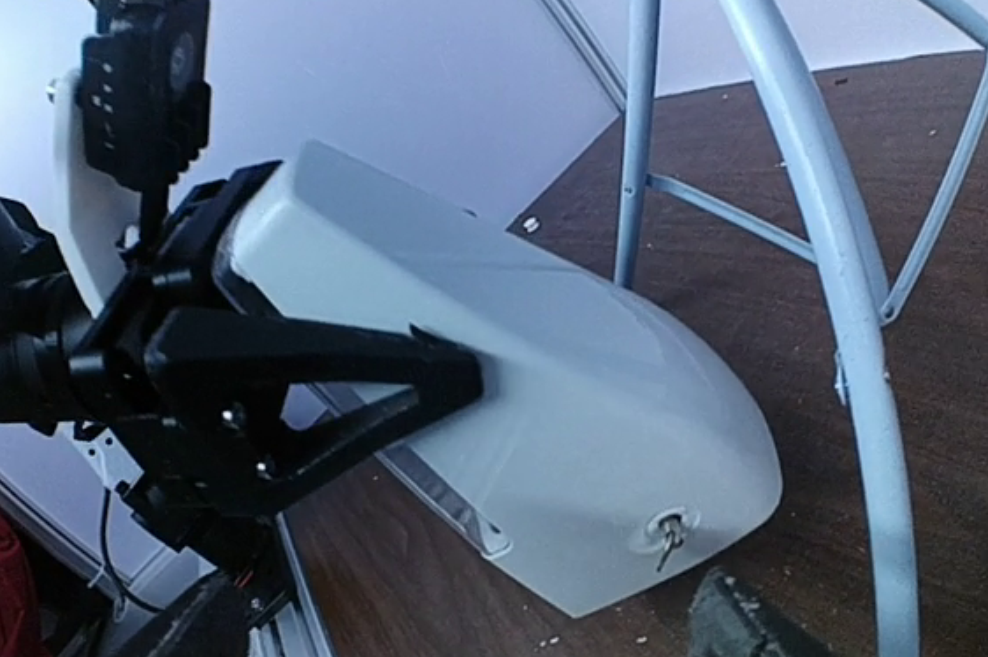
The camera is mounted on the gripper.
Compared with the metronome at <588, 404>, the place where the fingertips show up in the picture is lower.
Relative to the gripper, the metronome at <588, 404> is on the right.
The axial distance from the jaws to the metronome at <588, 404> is 72 mm.
